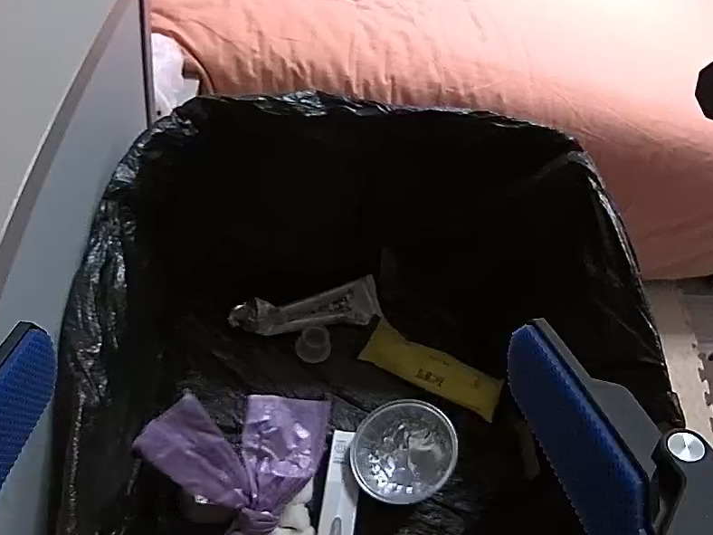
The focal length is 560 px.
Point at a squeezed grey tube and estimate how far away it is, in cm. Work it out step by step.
Position in the image: (308, 308)
Endpoints: (238, 327), (376, 298)
Apparent size = sqrt((376 - 238)^2 + (327 - 298)^2) = 141 px
Real size: about 13.4 cm
Depth = focal length * real size / apparent size = 560 * 13.4 / 141 = 53.2 cm
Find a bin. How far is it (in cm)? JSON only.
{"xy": [618, 247], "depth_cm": 33.1}
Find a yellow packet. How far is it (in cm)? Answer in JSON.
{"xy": [432, 378], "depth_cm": 47.0}
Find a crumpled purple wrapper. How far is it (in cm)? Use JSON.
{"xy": [282, 441], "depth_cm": 37.9}
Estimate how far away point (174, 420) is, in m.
0.35
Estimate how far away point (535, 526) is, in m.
0.36
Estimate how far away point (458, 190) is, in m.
0.44
